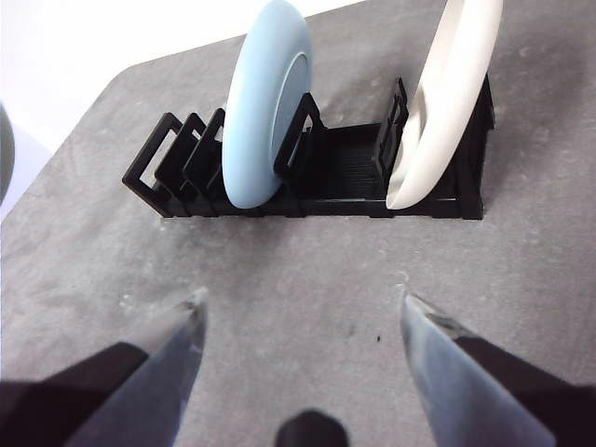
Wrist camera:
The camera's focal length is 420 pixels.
> In the left-right direction, how far is the light blue plate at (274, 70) from the fingers? Answer in millimetres. A rough figure will do.
left: 24 millimetres
> What is the projected distance from the fingertips to the light blue plate along the approach direction? Answer in millimetres. A rough figure will do.
238 millimetres
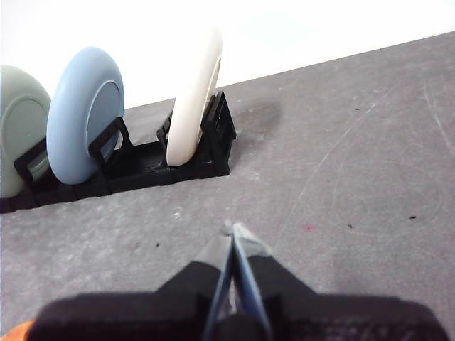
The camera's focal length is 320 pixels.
> In the left-right direction, how far is the light blue plate at (89, 97) from the fingers? Answer in millimetres. A rough figure will do.
left: 178 millimetres
> What is the projected distance from the fingertips to the light blue plate at (89, 97) along the approach direction? Answer in millimetres. A rough figure will do.
291 millimetres
